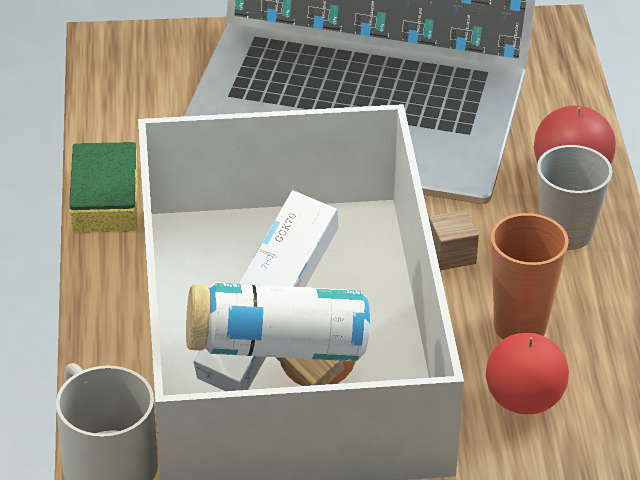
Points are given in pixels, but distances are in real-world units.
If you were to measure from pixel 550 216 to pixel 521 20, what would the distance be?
0.300 m

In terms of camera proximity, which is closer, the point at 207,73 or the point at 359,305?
the point at 359,305

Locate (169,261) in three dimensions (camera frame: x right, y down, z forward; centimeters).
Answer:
(-14.8, 2.1, 201.0)

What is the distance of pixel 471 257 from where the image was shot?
2.009m

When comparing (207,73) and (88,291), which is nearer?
(88,291)

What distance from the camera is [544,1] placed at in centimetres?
383.8

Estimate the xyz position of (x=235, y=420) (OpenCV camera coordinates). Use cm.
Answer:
(-7.1, 15.3, 173.2)

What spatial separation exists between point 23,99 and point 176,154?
5.367 feet

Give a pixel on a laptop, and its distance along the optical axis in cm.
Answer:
[381,64], 223.7 cm

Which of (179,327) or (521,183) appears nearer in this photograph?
(179,327)

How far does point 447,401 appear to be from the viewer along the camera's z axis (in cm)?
174.4

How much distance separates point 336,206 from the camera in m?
2.075

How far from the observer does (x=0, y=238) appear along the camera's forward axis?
332.4cm

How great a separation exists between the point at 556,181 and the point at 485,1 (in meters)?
0.274

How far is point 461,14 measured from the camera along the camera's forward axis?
7.320 feet

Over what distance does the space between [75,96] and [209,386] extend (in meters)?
0.465

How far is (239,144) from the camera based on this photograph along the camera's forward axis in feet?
6.609

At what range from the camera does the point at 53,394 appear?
10.057 ft

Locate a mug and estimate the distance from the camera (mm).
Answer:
(103, 413), 1824 mm
